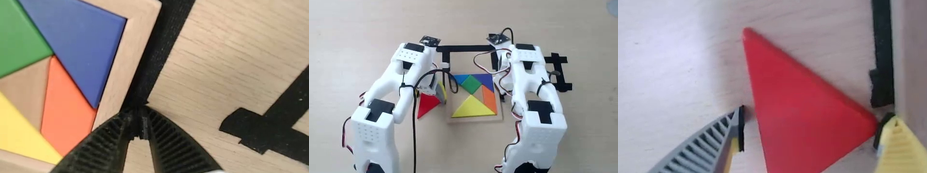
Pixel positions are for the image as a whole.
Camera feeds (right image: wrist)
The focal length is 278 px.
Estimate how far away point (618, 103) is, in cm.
11.3
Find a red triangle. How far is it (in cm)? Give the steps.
Pixel: (802, 122)
Endpoints: (756, 116), (849, 97)
Apparent size = √((849 - 756)² + (116 - 97)²) = 95 px
Actual size ≈ 3.8 cm
Depth = focal length × actual size / apparent size = 278 × 3.8 / 95 = 11.1 cm
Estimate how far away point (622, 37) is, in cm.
9.6
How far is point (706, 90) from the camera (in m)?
0.108
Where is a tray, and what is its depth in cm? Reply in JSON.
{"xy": [915, 23], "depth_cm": 8.8}
